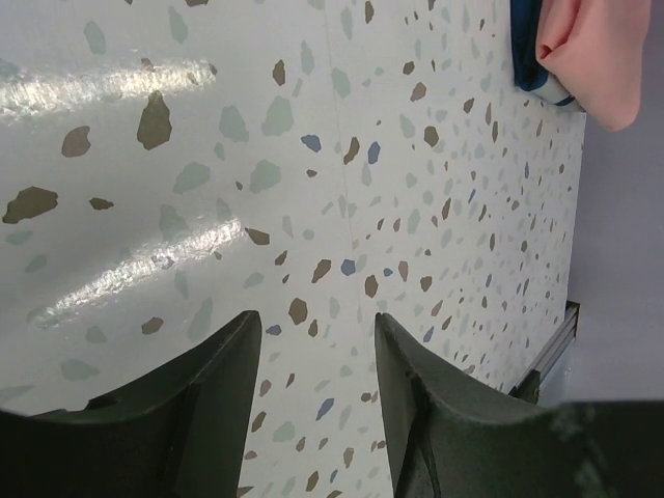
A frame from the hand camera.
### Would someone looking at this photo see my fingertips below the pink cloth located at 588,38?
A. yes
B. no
A

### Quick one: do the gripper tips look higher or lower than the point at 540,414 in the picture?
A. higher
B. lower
A

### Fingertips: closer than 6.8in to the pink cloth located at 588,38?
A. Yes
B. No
B

